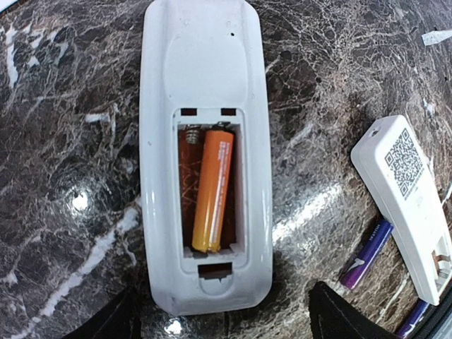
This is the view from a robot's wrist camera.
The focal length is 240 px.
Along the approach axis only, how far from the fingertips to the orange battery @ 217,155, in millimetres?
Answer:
About 15 mm along the axis.
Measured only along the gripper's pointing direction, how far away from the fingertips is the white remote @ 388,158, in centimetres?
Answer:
Close to 2.6 cm.
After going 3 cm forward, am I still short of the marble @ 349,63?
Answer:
yes
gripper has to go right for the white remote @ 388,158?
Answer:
yes
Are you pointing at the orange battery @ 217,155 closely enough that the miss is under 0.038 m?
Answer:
no
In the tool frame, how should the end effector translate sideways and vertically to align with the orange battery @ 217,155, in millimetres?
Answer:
Shift 3 mm to the left and 58 mm up.
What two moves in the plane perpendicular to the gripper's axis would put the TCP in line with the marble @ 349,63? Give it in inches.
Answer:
To line the gripper up with the marble @ 349,63 in its own frame, it should move 2.8 in to the right and 3.8 in up.
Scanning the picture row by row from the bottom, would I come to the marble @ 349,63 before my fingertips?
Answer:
No.
